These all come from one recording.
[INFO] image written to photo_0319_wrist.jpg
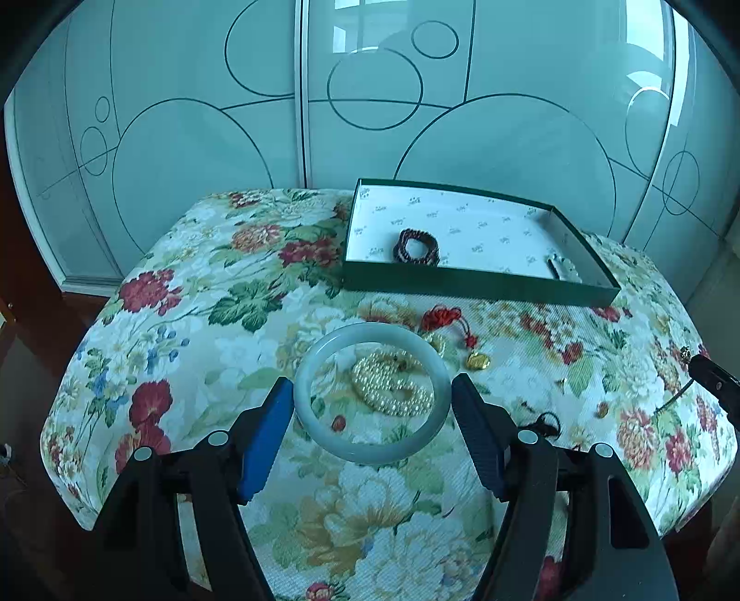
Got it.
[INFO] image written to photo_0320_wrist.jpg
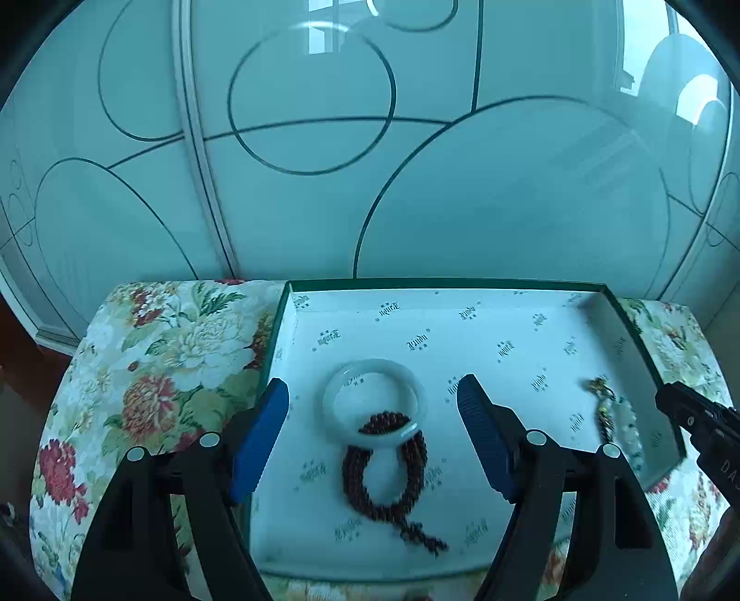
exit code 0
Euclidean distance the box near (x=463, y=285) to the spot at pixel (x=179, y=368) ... 260 mm
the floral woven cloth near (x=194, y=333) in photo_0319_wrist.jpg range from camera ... 223 mm
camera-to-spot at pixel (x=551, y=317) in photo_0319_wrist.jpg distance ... 257 mm
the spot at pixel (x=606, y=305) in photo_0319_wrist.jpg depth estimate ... 268 mm
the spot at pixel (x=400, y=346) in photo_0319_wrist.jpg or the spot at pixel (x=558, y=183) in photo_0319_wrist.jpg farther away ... The spot at pixel (x=558, y=183) in photo_0319_wrist.jpg
